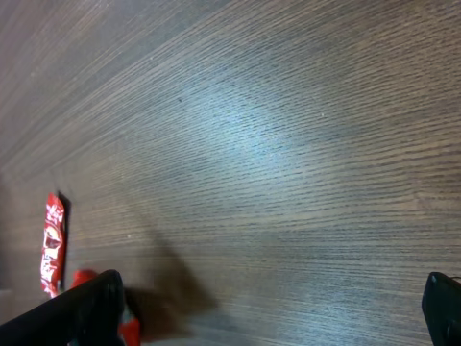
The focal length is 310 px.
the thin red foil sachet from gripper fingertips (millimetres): 405
